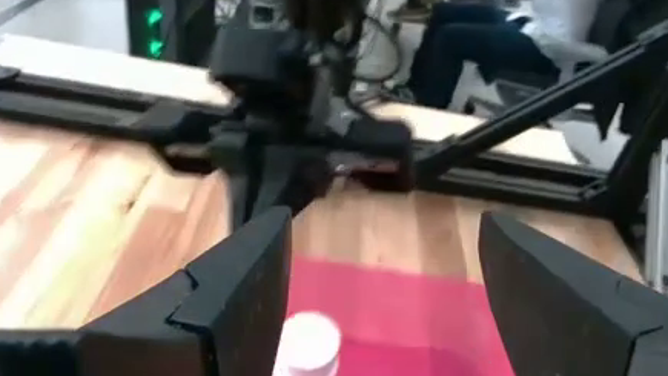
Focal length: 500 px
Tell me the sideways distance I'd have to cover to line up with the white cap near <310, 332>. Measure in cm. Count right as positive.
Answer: -3.2
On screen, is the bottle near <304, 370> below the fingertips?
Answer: yes
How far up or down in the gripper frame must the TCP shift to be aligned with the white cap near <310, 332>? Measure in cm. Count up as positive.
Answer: -14.4
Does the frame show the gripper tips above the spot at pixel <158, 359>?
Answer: yes
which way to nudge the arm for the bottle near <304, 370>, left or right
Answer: left
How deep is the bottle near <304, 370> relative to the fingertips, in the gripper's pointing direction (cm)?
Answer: 12.0
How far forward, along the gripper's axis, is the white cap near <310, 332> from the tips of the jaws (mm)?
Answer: 140
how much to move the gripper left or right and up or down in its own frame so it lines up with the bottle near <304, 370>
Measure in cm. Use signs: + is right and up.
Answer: [-3.4, -15.3]
